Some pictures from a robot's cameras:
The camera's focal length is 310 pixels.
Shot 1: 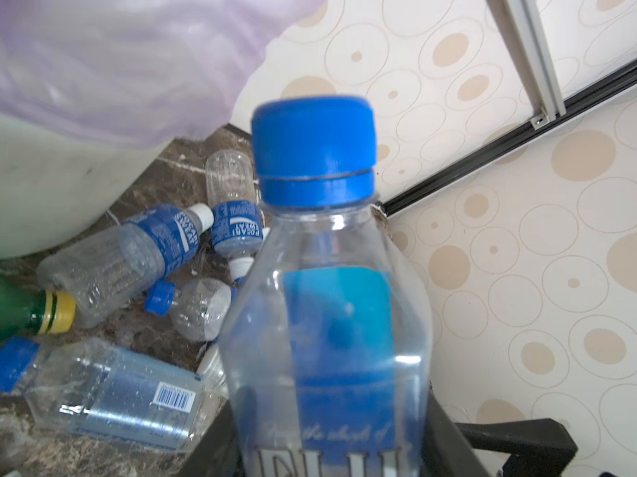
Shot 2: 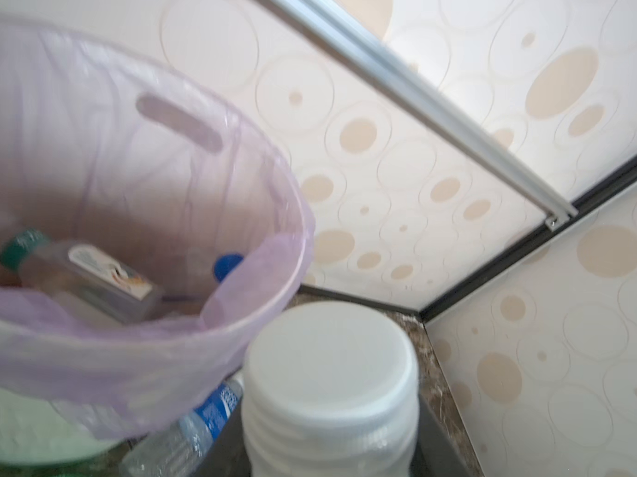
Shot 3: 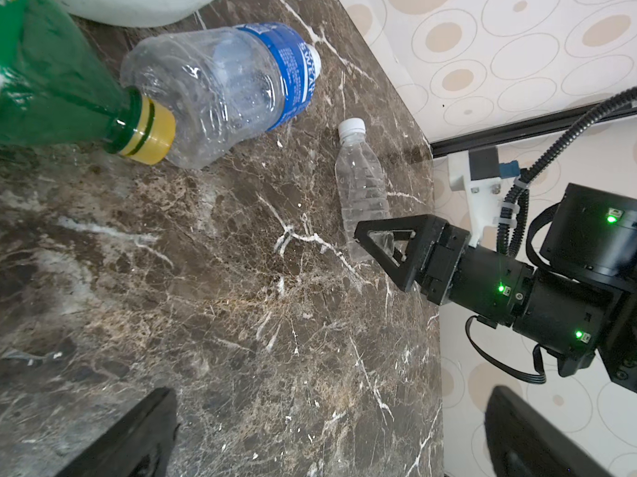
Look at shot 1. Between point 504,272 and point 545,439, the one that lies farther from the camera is point 504,272.
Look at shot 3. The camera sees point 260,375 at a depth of 10 in.
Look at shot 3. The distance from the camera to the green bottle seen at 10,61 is 4 in.
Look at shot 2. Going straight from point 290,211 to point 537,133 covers 19 in.
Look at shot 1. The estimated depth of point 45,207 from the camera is 8 in.
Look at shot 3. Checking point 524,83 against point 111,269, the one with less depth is point 111,269.
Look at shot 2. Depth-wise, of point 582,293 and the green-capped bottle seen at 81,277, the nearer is the green-capped bottle seen at 81,277.
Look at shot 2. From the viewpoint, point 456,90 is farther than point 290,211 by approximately 5 in.
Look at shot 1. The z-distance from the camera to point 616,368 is 21 in.
